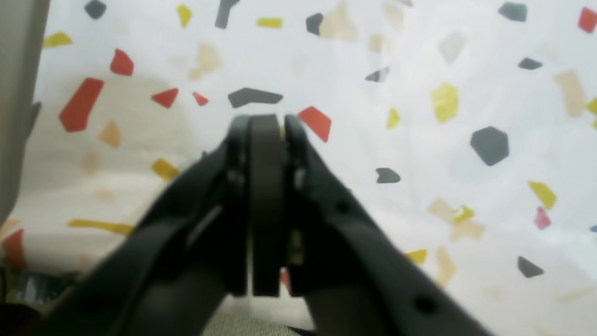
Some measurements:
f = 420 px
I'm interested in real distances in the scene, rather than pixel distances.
Q1. Compute the norm of the vector from the spot at (436,56) to the spot at (431,236). Reply in plain English.
A1. Between the spot at (436,56) and the spot at (431,236), the distance is 67 mm.

Q2. Is the gap between the camera and the spot at (428,9) smaller than 130 mm? (Y/N)
A2. N

Q3. I want to know how far the spot at (475,276) is from the spot at (23,113). Reply in plain English.
A3. The actual distance between the spot at (475,276) and the spot at (23,113) is close to 183 mm.

Q4. depth from camera for the spot at (185,126)
Reply in plain English.
A4. The spot at (185,126) sits 157 mm from the camera.

Q5. Please tell me the depth of the spot at (436,56) as seen from the camera. Reply in plain English.
A5. From the look of it, the spot at (436,56) is 163 mm from the camera.

Q6. Can you measure the spot at (428,9) to the spot at (185,126)? Reply in plain English.
A6. The Euclidean distance from the spot at (428,9) to the spot at (185,126) measures 101 mm.

